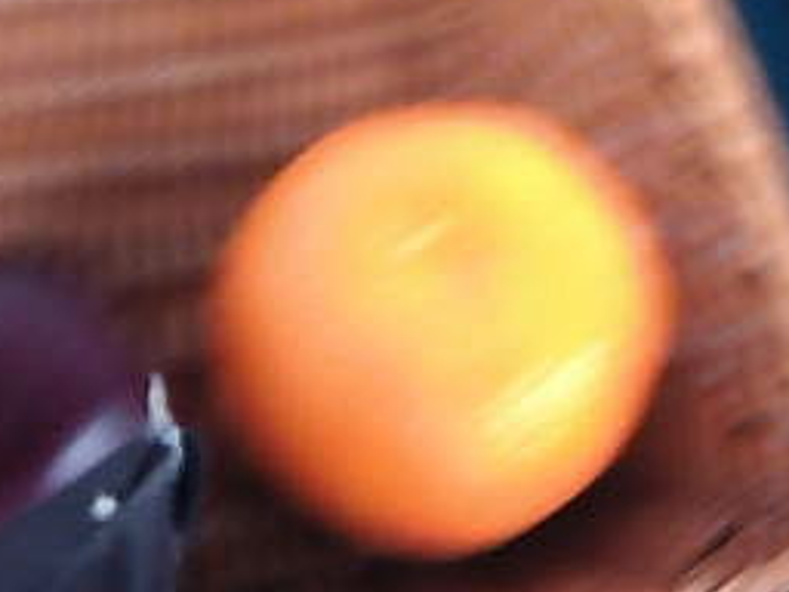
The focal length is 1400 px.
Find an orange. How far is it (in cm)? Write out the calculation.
Pixel: (442, 309)
Endpoints: (288, 169), (595, 476)
Span in pixels = √((595 − 288)² + (476 − 169)²) = 434 px
Physical span ≈ 7.4 cm
Depth = focal length × physical span / span in pixels = 1400 × 7.4 / 434 = 23.9 cm
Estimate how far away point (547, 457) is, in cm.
22.4
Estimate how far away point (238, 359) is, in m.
0.230
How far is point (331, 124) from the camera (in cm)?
30.1
